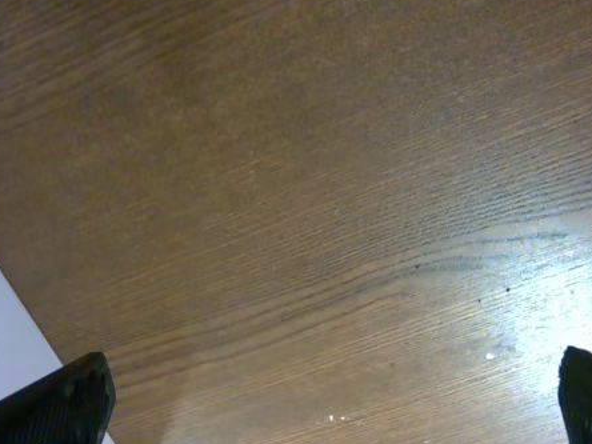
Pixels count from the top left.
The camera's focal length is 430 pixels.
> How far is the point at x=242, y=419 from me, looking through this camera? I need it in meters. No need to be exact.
0.28 meters
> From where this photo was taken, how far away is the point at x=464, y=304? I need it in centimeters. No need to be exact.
25 centimeters
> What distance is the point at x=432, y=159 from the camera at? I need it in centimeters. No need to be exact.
23 centimeters
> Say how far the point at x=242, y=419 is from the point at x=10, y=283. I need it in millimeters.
162 millimeters
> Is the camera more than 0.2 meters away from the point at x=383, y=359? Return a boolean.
True
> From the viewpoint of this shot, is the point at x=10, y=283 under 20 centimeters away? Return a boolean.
False
